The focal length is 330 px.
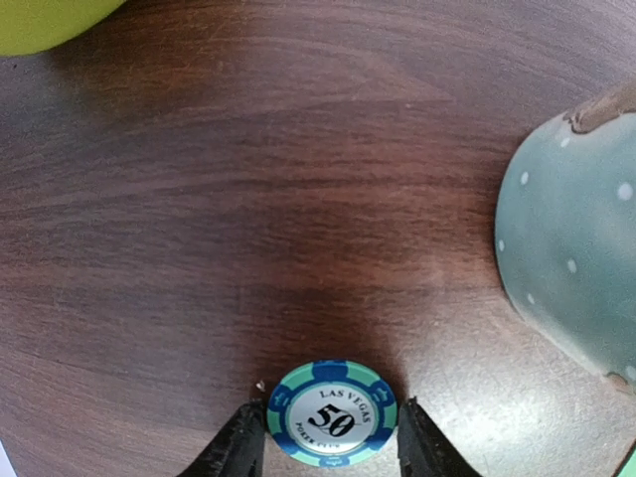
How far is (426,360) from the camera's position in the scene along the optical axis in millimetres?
93

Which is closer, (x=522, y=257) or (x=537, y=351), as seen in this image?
(x=522, y=257)

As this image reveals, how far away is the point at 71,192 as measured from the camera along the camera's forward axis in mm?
86

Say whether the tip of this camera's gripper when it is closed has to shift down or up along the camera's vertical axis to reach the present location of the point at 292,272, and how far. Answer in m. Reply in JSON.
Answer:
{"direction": "up", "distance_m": 0.046}

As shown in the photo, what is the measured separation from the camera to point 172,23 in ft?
0.266

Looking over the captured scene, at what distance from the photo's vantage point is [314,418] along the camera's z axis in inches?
3.45

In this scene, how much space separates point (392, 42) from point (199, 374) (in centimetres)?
11.5

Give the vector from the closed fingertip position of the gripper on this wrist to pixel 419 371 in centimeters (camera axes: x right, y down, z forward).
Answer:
(2.7, -1.5, 0.0)

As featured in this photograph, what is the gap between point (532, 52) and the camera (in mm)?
84

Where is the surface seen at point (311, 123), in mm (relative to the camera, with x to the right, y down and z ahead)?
(-4, -33, 86)

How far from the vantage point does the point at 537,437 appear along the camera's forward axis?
9.9 centimetres

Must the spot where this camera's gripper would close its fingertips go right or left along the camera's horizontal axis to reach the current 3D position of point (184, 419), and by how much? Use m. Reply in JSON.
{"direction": "left", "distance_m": 0.048}

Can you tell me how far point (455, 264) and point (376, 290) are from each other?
0.079ft

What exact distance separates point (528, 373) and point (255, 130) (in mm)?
116

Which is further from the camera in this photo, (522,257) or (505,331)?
(505,331)

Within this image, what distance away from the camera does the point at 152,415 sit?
9.4 cm

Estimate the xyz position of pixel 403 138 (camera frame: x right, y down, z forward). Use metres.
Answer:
(0.021, -0.030, 0.087)

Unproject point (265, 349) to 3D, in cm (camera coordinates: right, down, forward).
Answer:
(-1.8, 2.9, 9.2)

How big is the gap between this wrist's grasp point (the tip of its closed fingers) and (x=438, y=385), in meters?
0.035

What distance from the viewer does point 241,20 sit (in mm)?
82

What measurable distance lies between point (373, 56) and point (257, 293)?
7.5 centimetres

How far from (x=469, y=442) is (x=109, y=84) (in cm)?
17.1

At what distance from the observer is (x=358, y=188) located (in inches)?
3.46

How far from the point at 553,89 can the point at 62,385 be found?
0.205 metres

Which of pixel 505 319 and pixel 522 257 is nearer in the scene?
pixel 522 257
